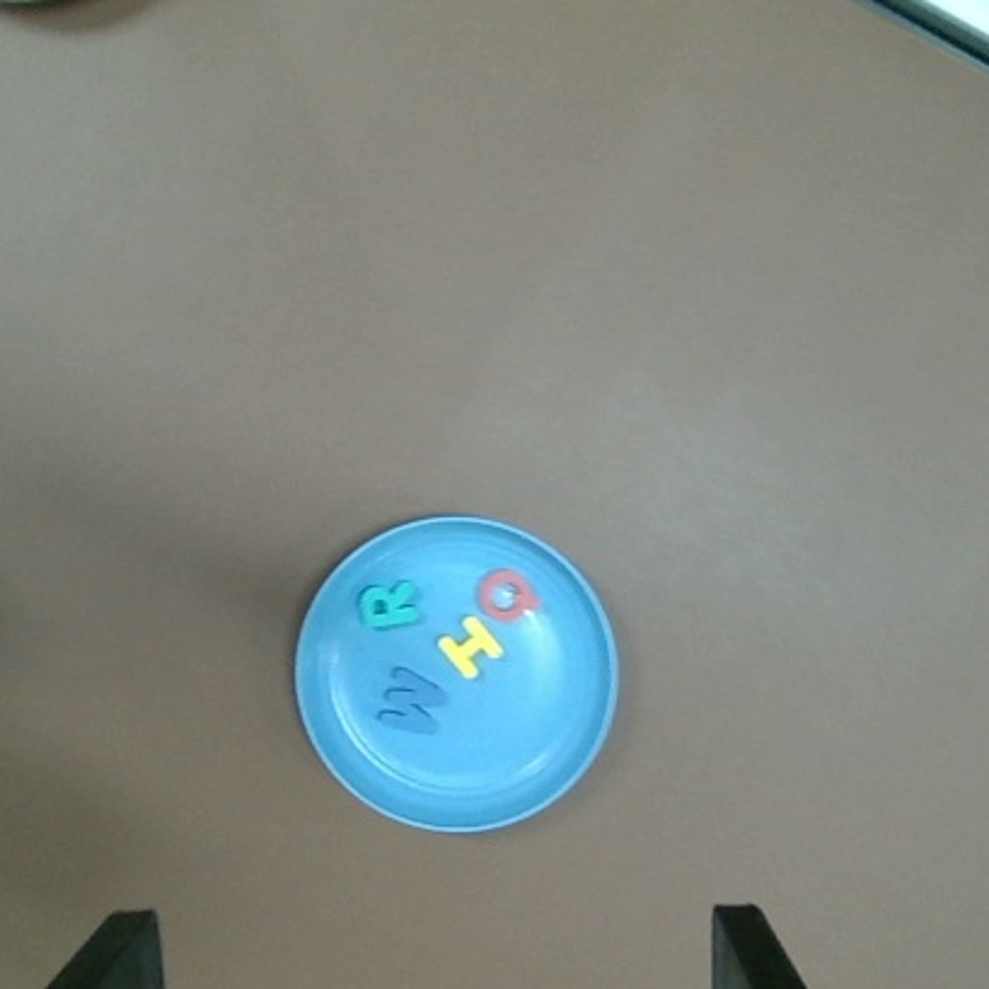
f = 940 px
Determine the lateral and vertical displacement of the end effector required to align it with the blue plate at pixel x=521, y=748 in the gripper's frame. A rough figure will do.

It's 3 cm to the right and 10 cm down.

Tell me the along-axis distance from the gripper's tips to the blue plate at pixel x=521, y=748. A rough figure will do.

Estimated 42 cm.

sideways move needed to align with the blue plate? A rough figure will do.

Approximately 3 cm to the right.

